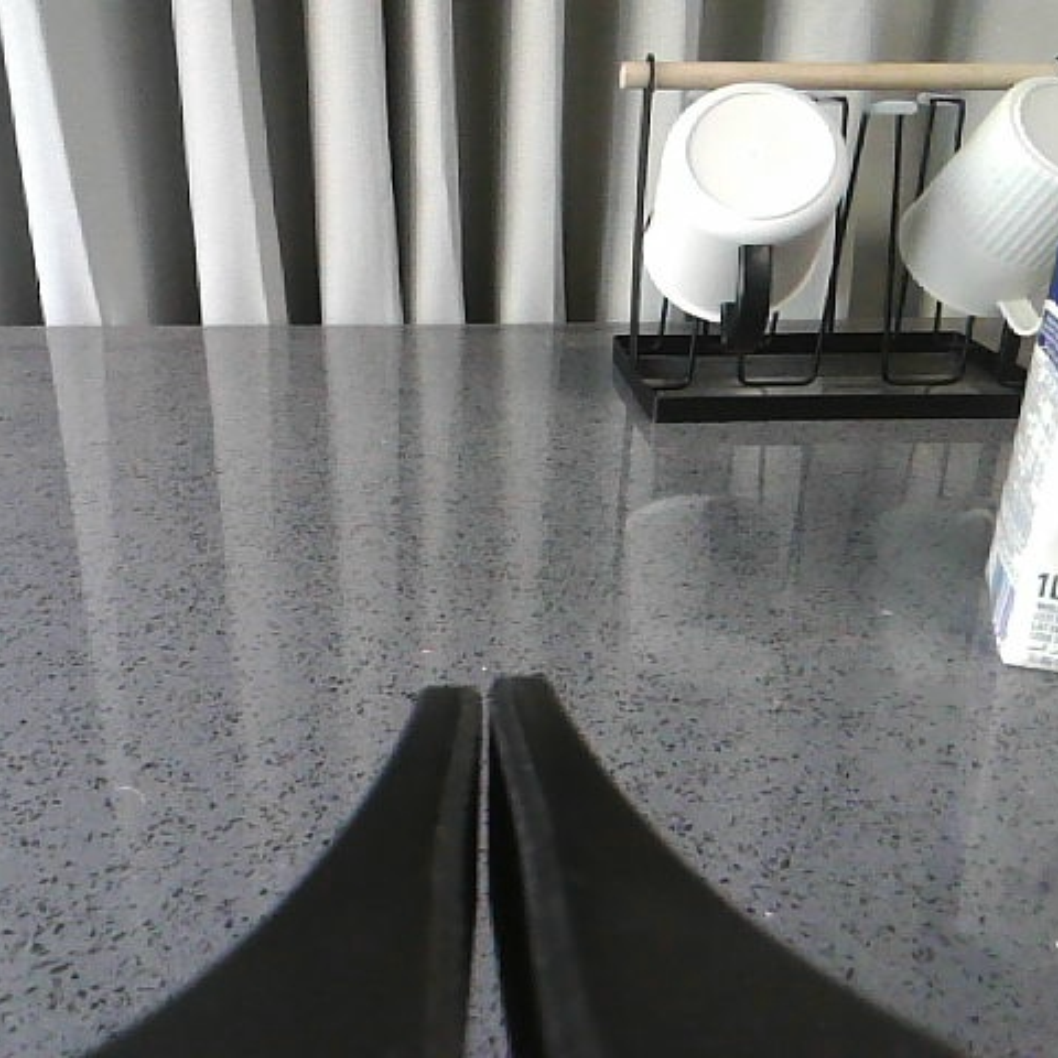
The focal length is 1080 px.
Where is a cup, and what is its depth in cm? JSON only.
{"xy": [979, 236], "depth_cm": 54.7}
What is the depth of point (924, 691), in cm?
34.6
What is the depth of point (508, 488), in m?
0.495
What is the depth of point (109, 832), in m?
0.282
